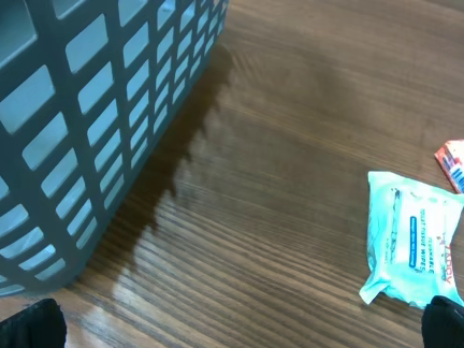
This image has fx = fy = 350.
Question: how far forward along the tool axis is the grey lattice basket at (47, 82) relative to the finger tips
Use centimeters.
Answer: 6.0 cm

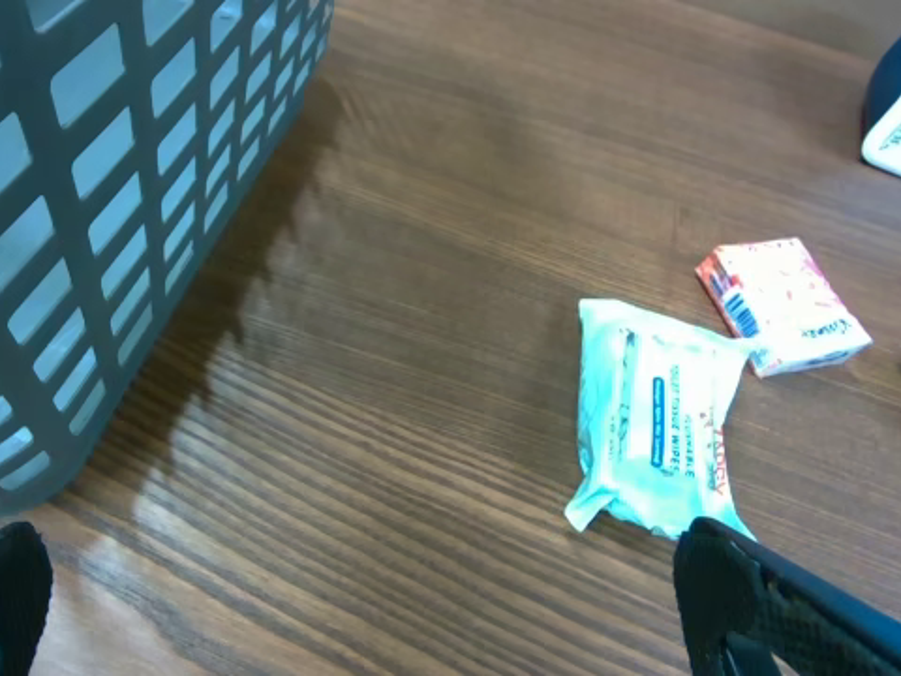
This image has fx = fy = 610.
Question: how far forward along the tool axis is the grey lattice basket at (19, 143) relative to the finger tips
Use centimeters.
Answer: 6.1 cm

